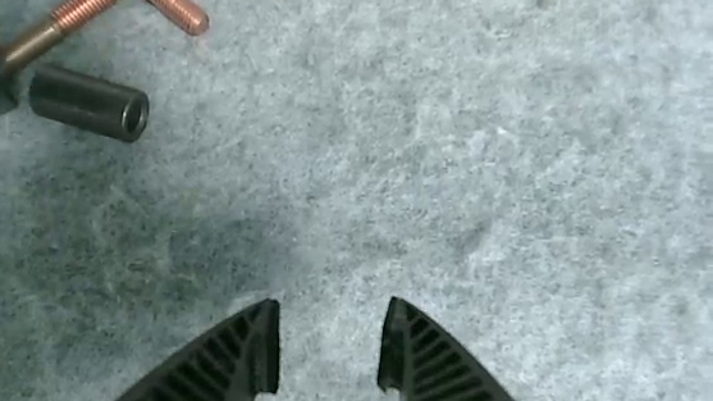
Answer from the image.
**Question:** How wide is the sleeve at pixel x=90, y=101 from the gripper's point of view in metres?
**Answer:** 0.018 metres

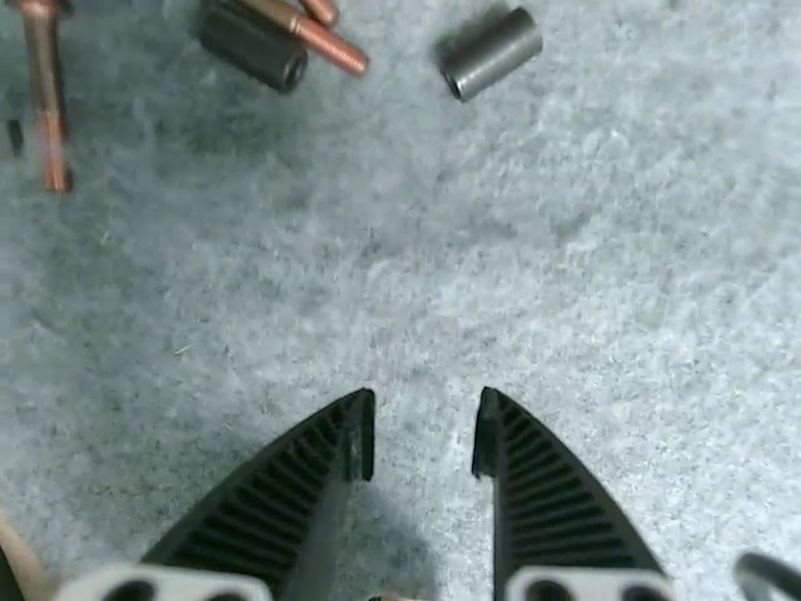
**Question:** How wide is the grey sleeve at pixel x=491, y=53 from the gripper's point of view in metres?
**Answer:** 0.017 metres

